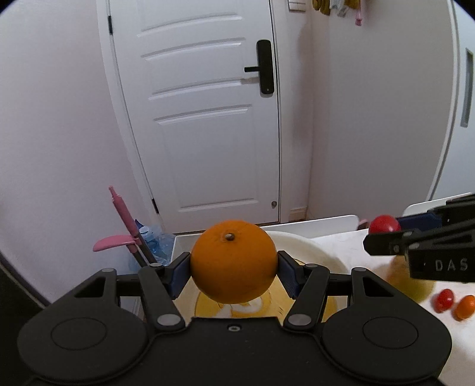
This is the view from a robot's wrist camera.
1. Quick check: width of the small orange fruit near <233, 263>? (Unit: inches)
2.1 inches
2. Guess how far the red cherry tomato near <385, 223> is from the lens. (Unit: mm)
149 millimetres
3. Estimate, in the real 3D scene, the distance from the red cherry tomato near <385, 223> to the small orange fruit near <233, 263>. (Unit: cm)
12.7 centimetres
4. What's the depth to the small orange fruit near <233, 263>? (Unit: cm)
12.3 centimetres
